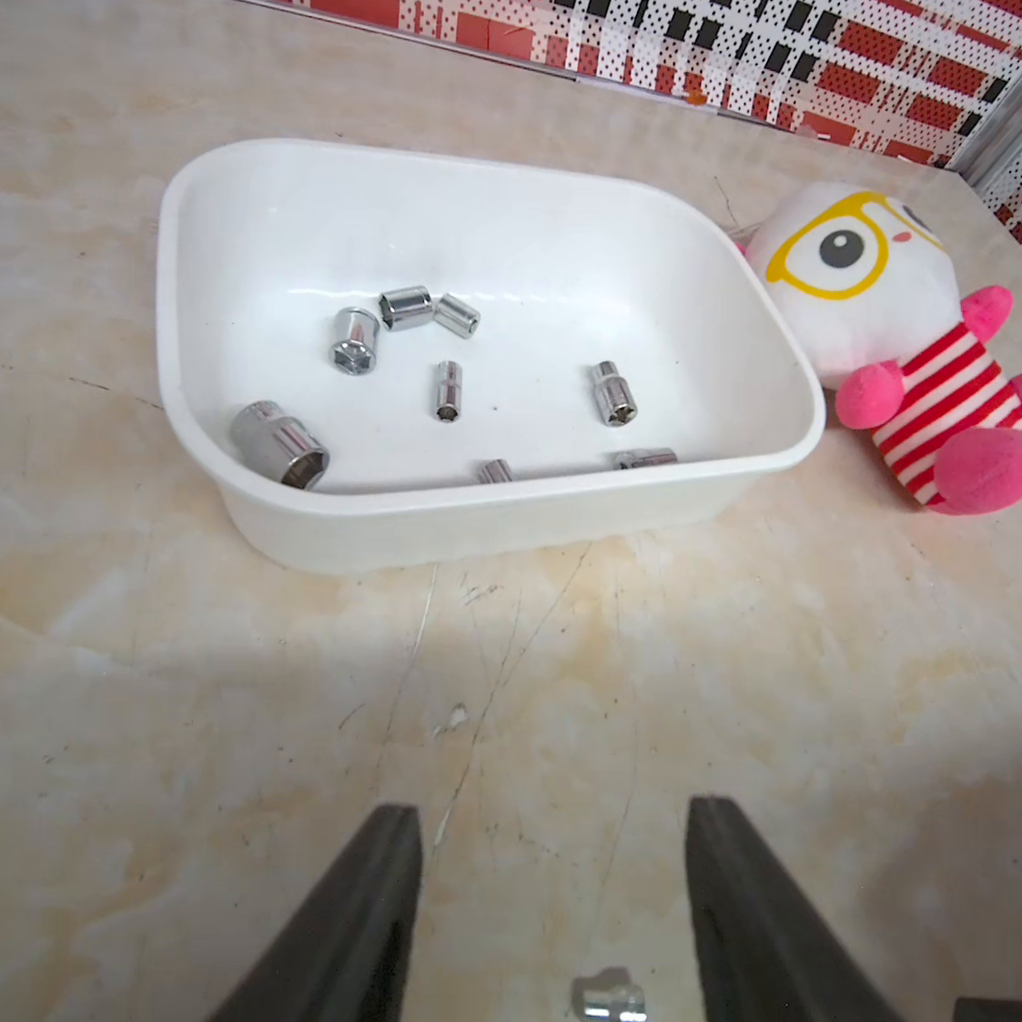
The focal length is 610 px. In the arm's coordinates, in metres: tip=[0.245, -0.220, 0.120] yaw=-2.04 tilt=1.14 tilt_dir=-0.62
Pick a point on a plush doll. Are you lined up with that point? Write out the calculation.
Plush doll: pixel (847, 258)
Going straight down, the gripper lands at: (431, 902)
Gap right in the picture ≈ 0.174 m
Gap up in the picture ≈ 0.261 m
Picture right, in the arm's axes = (cos(yaw), sin(yaw)) = (cos(-2.04), sin(-2.04)) = (-0.452, -0.892)
Picture up, in the arm's axes = (-sin(yaw), cos(yaw)) = (0.892, -0.452)
Move = gap right × picture right + gap up × picture up = 0.174 × (-0.452, -0.892) + 0.261 × (0.892, -0.452) = (0.154, -0.273) m
Goal = tip + move = (0.245, -0.220) + (0.154, -0.273) = (0.399, -0.493) m
Length of the move = √(0.154² + (-0.273)²) = 0.313 m
Lined up (within 0.02 m)? 0.313 ≥ 0.02, so no
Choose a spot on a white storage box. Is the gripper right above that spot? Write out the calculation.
White storage box: pixel (592, 269)
Going straight down, the gripper lands at: (431, 902)
Gap right in the picture ≈ 0.053 m
Gap up in the picture ≈ 0.268 m
Picture right, in the arm's axes = (cos(yaw), sin(yaw)) = (cos(-2.04), sin(-2.04)) = (-0.452, -0.892)
Picture up, in the arm's axes = (-sin(yaw), cos(yaw)) = (0.892, -0.452)
Move = gap right × picture right + gap up × picture up = 0.053 × (-0.452, -0.892) + 0.268 × (0.892, -0.452) = (0.215, -0.168) m
Goal = tip + move = (0.245, -0.220) + (0.215, -0.168) = (0.460, -0.388) m
Length of the move = √(0.215² + (-0.168)²) = 0.273 m
Lined up (within 0.02 m)? 0.273 ≥ 0.02, so no
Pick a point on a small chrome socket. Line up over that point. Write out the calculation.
Small chrome socket: pixel (617, 406)
Going straight down, the gripper lands at: (431, 902)
Gap right in the picture ≈ 0.066 m
Gap up in the picture ≈ 0.188 m
Picture right, in the arm's axes = (cos(yaw), sin(yaw)) = (cos(-2.04), sin(-2.04)) = (-0.452, -0.892)
Picture up, in the arm's axes = (-sin(yaw), cos(yaw)) = (0.892, -0.452)
Move = gap right × picture right + gap up × picture up = 0.066 × (-0.452, -0.892) + 0.188 × (0.892, -0.452) = (0.138, -0.144) m
Goal = tip + move = (0.245, -0.220) + (0.138, -0.144) = (0.383, -0.364) m
Length of the move = √(0.138² + (-0.144)²) = 0.199 m
Lined up before moving (within 0.02 m)? 0.199 ≥ 0.02, so no
